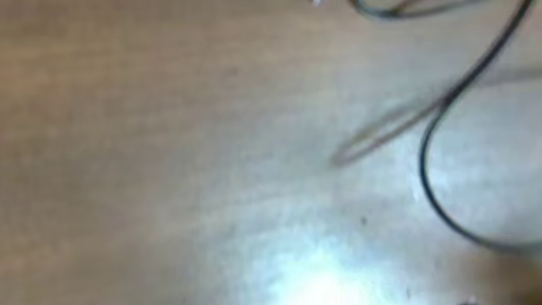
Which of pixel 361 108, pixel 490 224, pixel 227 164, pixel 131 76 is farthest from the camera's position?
pixel 490 224

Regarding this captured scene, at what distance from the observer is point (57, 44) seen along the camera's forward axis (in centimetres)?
26.2

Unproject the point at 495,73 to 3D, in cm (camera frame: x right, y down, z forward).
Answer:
(14.1, -5.1, 38.8)

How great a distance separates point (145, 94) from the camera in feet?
0.95

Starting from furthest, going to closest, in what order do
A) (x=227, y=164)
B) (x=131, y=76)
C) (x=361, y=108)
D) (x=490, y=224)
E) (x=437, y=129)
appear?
1. (x=490, y=224)
2. (x=437, y=129)
3. (x=361, y=108)
4. (x=227, y=164)
5. (x=131, y=76)

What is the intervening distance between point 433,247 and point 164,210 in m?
0.20

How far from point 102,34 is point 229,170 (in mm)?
105

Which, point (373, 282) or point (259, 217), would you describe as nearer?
point (259, 217)

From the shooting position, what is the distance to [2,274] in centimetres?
28.5

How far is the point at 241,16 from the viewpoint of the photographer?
29.9cm

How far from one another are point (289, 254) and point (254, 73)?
4.67 inches

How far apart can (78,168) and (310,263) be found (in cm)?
16.2

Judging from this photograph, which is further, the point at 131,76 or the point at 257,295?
the point at 257,295

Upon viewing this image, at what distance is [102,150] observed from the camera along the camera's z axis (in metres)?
0.29

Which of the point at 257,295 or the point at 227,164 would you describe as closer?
the point at 227,164

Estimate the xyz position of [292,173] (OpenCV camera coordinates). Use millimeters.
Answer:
(11, 12, 344)

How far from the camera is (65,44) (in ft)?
0.86

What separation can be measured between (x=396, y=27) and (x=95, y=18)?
175mm

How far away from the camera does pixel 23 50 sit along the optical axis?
25.5 centimetres

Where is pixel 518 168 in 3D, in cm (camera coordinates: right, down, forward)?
(16.8, 1.0, 42.5)

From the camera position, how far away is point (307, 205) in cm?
35.6

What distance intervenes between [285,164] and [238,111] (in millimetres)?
46

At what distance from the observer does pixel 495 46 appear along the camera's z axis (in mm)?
381
